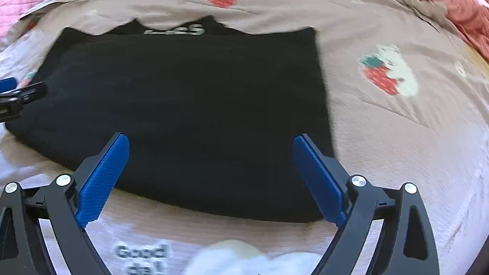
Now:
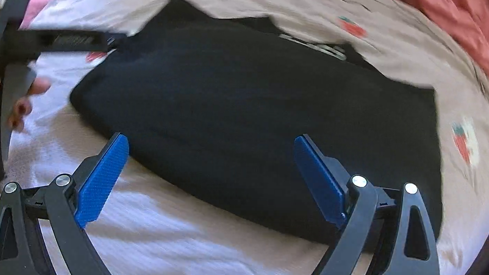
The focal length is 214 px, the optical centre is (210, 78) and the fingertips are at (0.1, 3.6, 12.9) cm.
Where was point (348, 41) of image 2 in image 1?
[211, 15]
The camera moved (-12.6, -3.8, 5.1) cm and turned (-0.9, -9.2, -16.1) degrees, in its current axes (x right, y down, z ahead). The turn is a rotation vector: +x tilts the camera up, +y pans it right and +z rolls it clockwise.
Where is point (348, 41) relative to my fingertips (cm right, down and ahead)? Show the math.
Same point in image 1: (211, 15)
Lens distortion: too large to triangulate
Depth by eye ≈ 26.4 cm
Right of the camera ≈ 20.3 cm
Down from the camera ≈ -5.4 cm
Offset = (right, down, depth) - fingertips = (20.3, -5.4, 26.4) - (0.1, 3.6, 12.9) = (20.2, -9.0, 13.5) cm
Between the fingers? no
